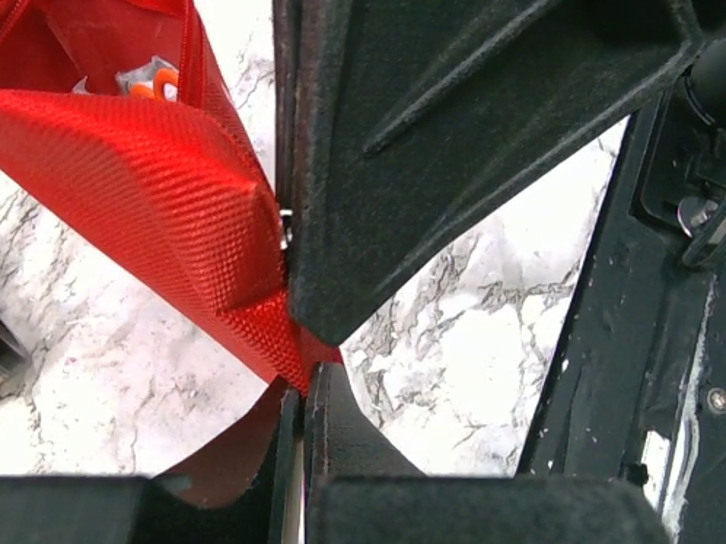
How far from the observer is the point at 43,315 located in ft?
0.793

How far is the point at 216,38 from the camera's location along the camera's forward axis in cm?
32.0

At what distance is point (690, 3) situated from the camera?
89mm

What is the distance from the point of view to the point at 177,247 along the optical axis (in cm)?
10.4

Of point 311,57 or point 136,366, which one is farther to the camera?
point 136,366

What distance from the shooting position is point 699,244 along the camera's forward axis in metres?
0.305

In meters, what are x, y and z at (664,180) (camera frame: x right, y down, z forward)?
(0.164, -0.050, 0.321)

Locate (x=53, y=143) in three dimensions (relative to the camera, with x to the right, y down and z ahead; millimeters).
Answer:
(-57, -24, 104)

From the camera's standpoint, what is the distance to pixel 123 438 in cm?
22.7

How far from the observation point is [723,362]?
284 mm

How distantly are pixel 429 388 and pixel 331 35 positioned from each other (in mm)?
199

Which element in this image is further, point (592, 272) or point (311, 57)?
point (592, 272)

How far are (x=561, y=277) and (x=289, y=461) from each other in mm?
238

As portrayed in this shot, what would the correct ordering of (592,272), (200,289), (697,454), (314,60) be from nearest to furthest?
1. (314,60)
2. (200,289)
3. (697,454)
4. (592,272)

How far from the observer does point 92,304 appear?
0.247 meters

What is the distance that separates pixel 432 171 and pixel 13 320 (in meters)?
0.218

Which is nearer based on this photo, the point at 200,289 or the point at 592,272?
the point at 200,289

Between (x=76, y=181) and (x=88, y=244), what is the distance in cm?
16.5

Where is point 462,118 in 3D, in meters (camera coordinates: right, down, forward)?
(0.016, -0.025, 0.097)

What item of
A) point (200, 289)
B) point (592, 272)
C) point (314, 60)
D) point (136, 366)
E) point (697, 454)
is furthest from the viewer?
point (592, 272)

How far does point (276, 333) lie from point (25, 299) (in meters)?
0.182

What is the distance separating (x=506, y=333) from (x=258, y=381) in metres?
0.119

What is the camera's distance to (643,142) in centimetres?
33.7
